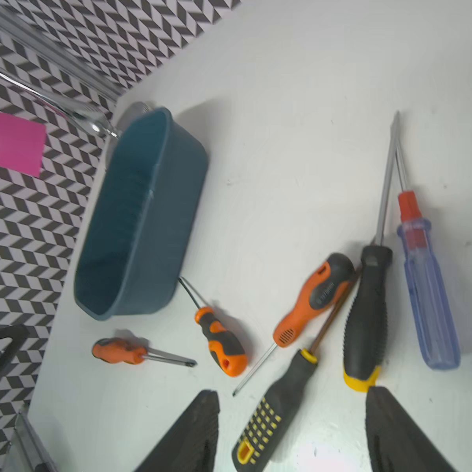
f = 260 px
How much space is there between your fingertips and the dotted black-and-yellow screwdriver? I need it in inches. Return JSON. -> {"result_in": 4.6}
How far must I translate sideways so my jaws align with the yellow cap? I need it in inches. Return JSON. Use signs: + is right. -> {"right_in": 1.8}
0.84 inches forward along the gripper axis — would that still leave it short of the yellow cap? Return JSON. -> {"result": true}
